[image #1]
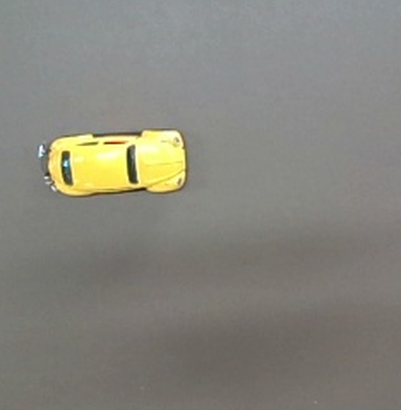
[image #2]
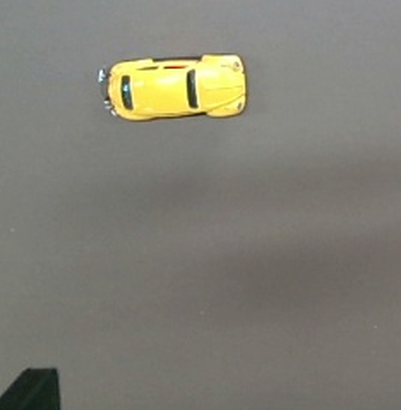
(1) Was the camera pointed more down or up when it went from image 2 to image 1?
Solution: Up
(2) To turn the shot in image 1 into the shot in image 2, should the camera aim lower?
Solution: Yes
